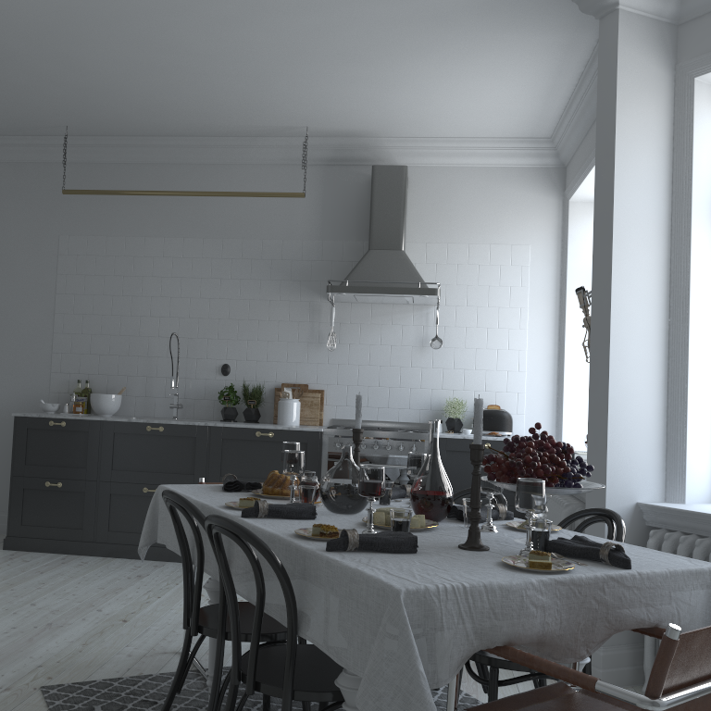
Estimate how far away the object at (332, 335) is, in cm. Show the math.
Edge pixels: (334, 305), (328, 350)
Physical span: about 35.7 cm
Span in pixels = sqrt((334 - 328)^2 + (350 - 305)^2) = 45 px
Focal length: about 820 px
Depth = focal length * physical span / span in pixels = 820 * 35.7 / 45 = 650.5 cm
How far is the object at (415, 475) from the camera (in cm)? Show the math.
Edge pixels: (418, 453), (409, 496)
Physical span: about 17.2 cm
Span in pixels = sqrt((418 - 409)^2 + (496 - 453)^2) = 44 px
Depth = focal length * physical span / span in pixels = 820 * 17.2 / 44 = 320.5 cm
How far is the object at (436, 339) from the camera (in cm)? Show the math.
Edge pixels: (438, 308), (431, 347)
Physical span: about 30.8 cm
Span in pixels = sqrt((438 - 431)^2 + (347 - 308)^2) = 40 px
Depth = focal length * physical span / span in pixels = 820 * 30.8 / 40 = 631.4 cm
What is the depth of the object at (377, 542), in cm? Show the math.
Edge pixels: (326, 542), (417, 544)
Physical span: about 24.8 cm
Span in pixels = sqrt((417 - 326)^2 + (544 - 542)^2) = 91 px
Depth = focal length * physical span / span in pixels = 820 * 24.8 / 91 = 223.5 cm
